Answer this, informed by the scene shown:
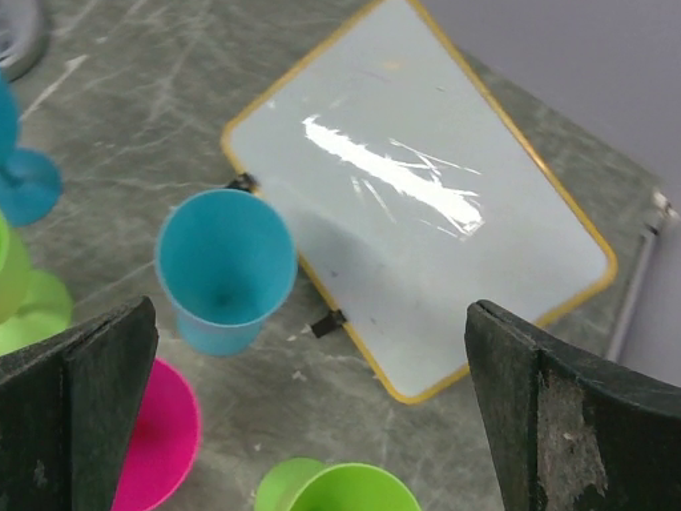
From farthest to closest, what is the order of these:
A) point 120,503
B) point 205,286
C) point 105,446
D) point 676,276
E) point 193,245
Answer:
point 676,276, point 205,286, point 193,245, point 120,503, point 105,446

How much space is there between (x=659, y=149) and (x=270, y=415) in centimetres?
51.1

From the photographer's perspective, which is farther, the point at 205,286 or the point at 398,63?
the point at 398,63

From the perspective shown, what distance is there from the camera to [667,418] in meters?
0.066

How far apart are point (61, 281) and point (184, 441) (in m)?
0.212

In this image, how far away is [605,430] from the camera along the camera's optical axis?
7.9 centimetres

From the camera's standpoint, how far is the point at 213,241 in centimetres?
35.9

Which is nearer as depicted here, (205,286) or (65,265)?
(205,286)

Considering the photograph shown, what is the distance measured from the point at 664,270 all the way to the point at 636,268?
0.033 m

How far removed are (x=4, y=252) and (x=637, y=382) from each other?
29.9 centimetres

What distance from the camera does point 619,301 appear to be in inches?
22.27

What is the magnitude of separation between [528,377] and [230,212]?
0.851 feet

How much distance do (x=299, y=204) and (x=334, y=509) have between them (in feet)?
0.799

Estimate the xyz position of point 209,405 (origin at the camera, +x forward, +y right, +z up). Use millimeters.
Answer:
(433, -109, -124)

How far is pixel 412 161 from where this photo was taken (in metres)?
0.436

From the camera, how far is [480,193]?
0.424 meters

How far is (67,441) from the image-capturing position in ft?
0.313

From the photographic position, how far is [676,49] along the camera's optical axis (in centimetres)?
48.8

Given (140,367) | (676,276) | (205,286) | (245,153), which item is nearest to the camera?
(140,367)

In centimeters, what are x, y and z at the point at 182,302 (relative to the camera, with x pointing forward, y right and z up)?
(36.5, -11.1, -3.3)

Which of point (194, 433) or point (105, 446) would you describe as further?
point (194, 433)

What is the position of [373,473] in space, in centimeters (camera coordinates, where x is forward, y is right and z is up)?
(29.9, 1.8, -12.4)

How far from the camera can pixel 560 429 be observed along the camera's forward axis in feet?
0.307
